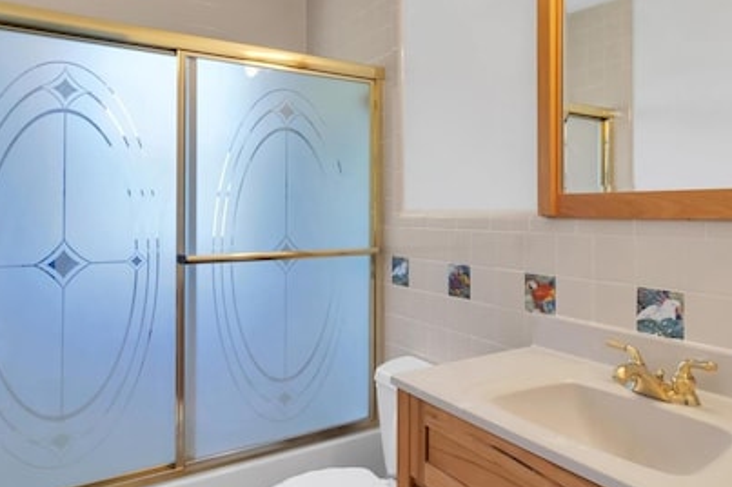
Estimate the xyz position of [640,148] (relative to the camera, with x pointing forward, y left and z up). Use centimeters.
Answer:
(124, -64, 23)

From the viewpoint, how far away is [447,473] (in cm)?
112

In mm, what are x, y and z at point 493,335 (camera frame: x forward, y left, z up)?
(1686, -395, -278)

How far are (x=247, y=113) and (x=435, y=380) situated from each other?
3.98 ft

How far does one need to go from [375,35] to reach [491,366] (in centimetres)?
148

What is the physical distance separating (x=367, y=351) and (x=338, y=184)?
69 cm

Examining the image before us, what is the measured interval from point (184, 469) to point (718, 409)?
5.22 feet

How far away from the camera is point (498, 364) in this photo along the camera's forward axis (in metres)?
1.37

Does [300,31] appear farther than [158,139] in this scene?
Yes

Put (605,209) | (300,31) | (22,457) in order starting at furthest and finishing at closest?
(300,31)
(22,457)
(605,209)

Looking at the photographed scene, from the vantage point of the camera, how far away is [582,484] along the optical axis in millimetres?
849

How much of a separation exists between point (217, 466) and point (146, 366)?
436mm

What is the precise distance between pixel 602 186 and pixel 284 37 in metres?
1.93

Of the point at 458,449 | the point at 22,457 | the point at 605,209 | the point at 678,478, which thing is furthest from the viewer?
the point at 22,457

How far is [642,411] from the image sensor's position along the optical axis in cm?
112

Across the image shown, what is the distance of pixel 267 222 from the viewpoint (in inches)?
79.8

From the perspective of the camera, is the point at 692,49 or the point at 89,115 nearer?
the point at 692,49

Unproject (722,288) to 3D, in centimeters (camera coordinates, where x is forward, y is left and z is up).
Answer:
(111, -74, -9)

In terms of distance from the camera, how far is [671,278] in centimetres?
120

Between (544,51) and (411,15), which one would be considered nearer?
(544,51)

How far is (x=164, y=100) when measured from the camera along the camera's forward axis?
1.80m

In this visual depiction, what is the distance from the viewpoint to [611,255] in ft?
4.34

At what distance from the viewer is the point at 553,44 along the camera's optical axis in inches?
55.4
